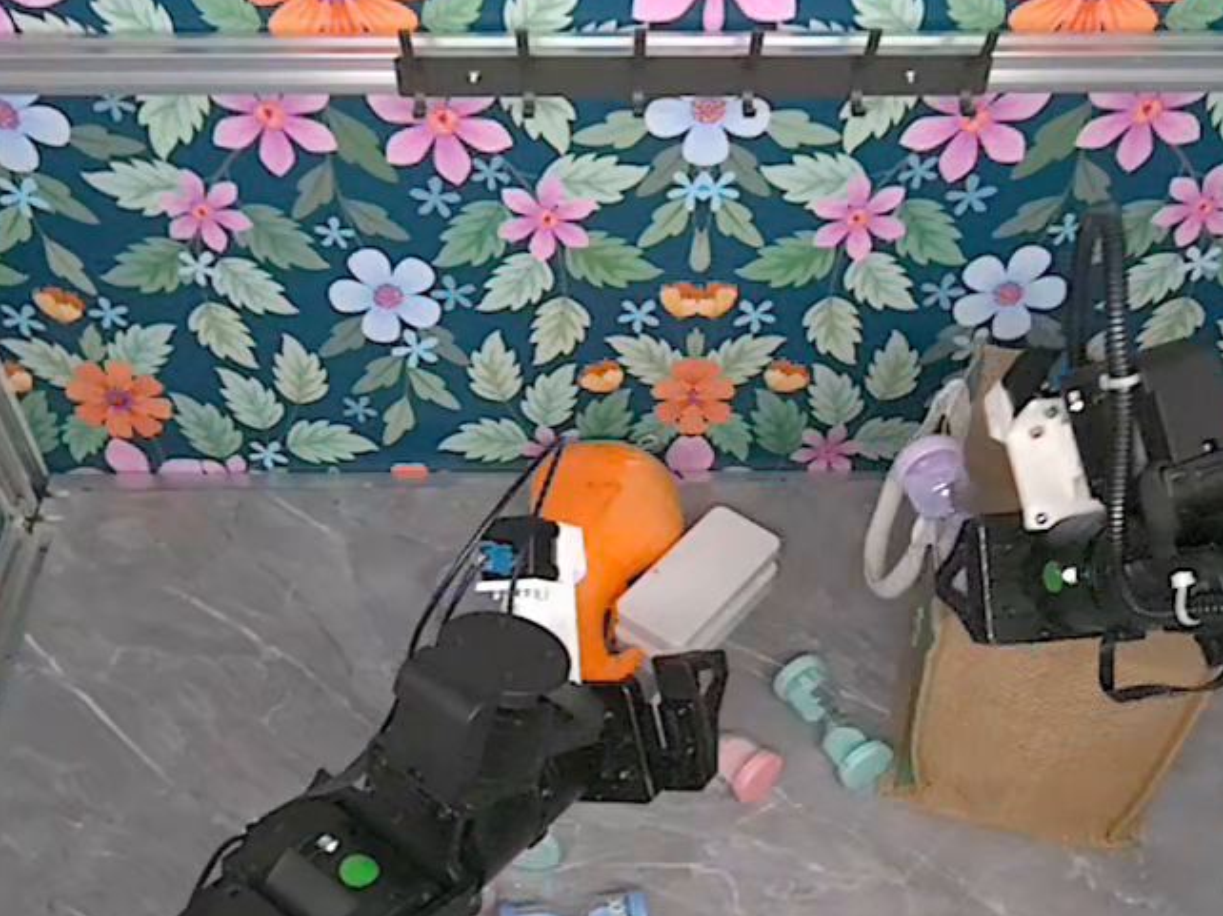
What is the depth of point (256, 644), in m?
1.121
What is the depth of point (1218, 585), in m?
0.531
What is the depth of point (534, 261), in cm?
109.6
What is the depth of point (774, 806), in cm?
102.4
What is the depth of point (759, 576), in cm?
111.1
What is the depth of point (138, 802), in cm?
102.7
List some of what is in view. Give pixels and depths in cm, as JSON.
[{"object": "teal hourglass near bag", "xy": [801, 678], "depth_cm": 105.0}]
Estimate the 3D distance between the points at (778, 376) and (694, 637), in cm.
26.3
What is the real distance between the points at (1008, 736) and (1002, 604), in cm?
24.9
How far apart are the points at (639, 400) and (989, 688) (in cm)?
44.4
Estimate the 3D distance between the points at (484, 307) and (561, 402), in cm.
11.4
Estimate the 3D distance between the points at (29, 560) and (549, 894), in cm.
56.6
